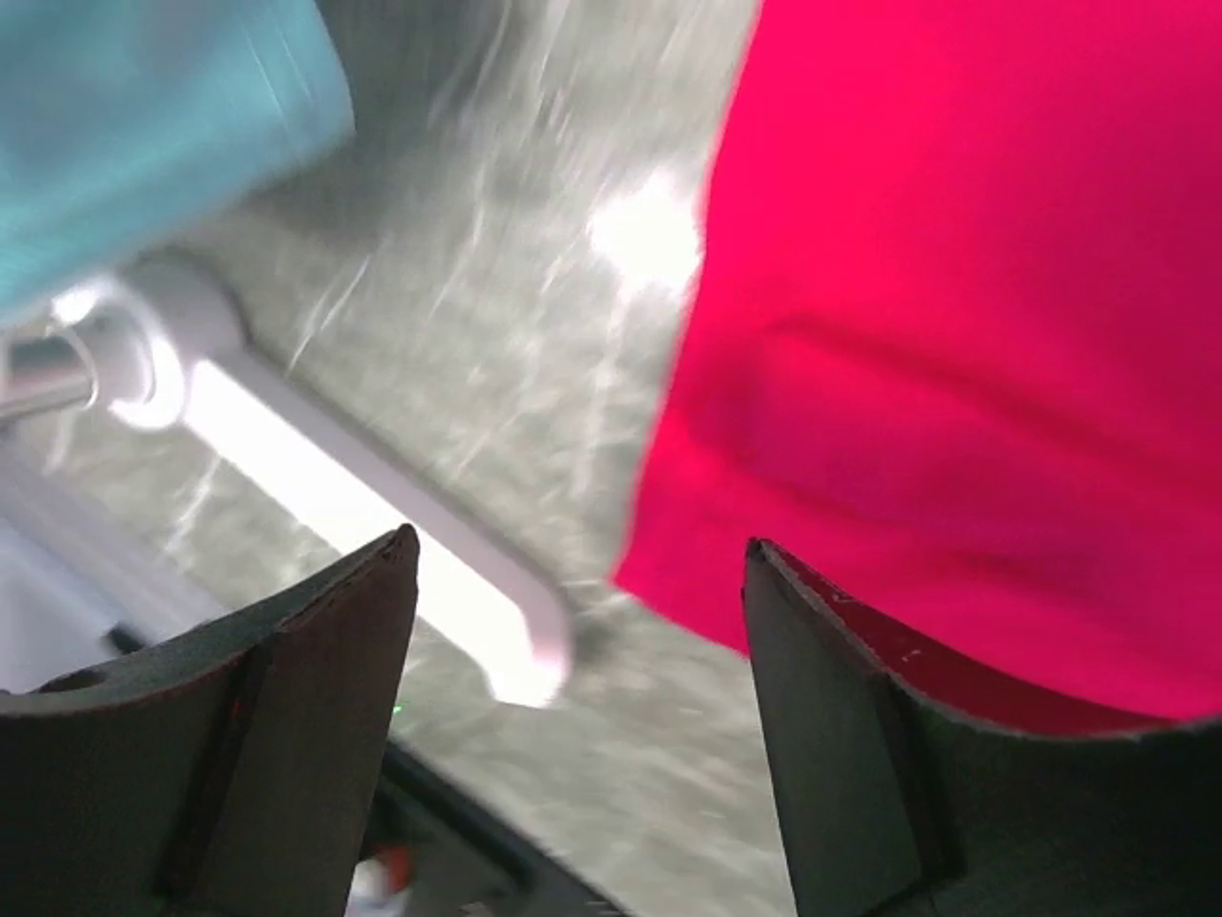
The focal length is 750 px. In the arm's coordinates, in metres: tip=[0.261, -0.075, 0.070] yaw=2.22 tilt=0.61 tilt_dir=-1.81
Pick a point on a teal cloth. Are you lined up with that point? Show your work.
Teal cloth: at (149, 109)
Spot straight below the gripper: (676, 449)
Gap right in the image ~ -0.079 m
Gap up in the image ~ 0.080 m
Image right, in the arm's axes = (cos(yaw), sin(yaw)) = (cos(2.22), sin(2.22)) = (-0.605, 0.797)
Image up, in the arm's axes = (-sin(yaw), cos(yaw)) = (-0.797, -0.605)
Move = gap right * image right + gap up * image up = -0.079 * (-0.605, 0.797) + 0.080 * (-0.797, -0.605) = (-0.016, -0.111) m
Target = tip + move = (0.261, -0.075) + (-0.016, -0.111) = (0.245, -0.186) m
Distance to move = sqrt((-0.016)**2 + (-0.111)**2) = 0.112 m
Lined up (within 0.02 m)? 0.112 >= 0.02, so no
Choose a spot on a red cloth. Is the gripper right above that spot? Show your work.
Red cloth: at (948, 383)
Spot straight below the gripper: (676, 449)
Gap right in the image ~ 0.061 m
Gap up in the image ~ 0.028 m
Image right, in the arm's axes = (cos(yaw), sin(yaw)) = (cos(2.22), sin(2.22)) = (-0.605, 0.797)
Image up, in the arm's axes = (-sin(yaw), cos(yaw)) = (-0.797, -0.605)
Move = gap right * image right + gap up * image up = 0.061 * (-0.605, 0.797) + 0.028 * (-0.797, -0.605) = (-0.059, 0.032) m
Target = tip + move = (0.261, -0.075) + (-0.059, 0.032) = (0.202, -0.043) m
Distance to move = sqrt((-0.059)**2 + 0.032**2) = 0.067 m
Lined up (within 0.02 m)? 0.067 >= 0.02, so no
